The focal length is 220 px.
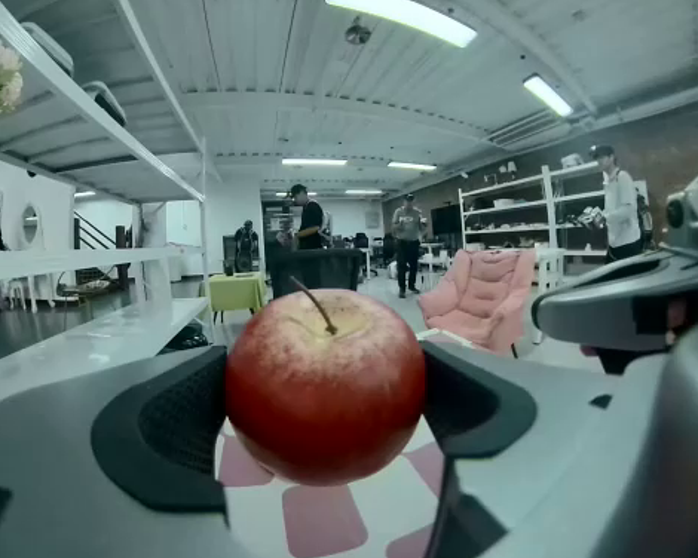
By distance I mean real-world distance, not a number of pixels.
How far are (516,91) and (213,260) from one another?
6.178 m

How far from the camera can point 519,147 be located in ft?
11.437

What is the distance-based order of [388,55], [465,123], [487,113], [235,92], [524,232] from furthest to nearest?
[524,232]
[465,123]
[487,113]
[235,92]
[388,55]

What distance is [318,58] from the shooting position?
1.549m

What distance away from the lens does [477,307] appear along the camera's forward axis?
4.919ft

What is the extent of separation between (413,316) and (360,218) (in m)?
3.134

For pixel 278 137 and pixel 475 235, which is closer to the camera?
pixel 278 137

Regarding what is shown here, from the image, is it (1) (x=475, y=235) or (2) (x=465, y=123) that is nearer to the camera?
(2) (x=465, y=123)

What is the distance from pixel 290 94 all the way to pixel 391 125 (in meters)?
1.765

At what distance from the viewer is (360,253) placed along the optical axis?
1157 mm

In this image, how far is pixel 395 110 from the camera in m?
2.583

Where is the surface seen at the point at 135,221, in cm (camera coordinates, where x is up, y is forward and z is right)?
(39.8, 130.7, -170.8)

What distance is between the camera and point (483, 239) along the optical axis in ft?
14.947

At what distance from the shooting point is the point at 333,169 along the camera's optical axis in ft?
15.288

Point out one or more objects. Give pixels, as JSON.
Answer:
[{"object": "apple", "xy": [324, 383]}]

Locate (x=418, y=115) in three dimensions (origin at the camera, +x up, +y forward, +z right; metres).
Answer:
(2.386, 2.729, 1.085)

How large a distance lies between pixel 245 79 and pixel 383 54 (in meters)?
1.503

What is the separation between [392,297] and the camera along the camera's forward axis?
3716mm
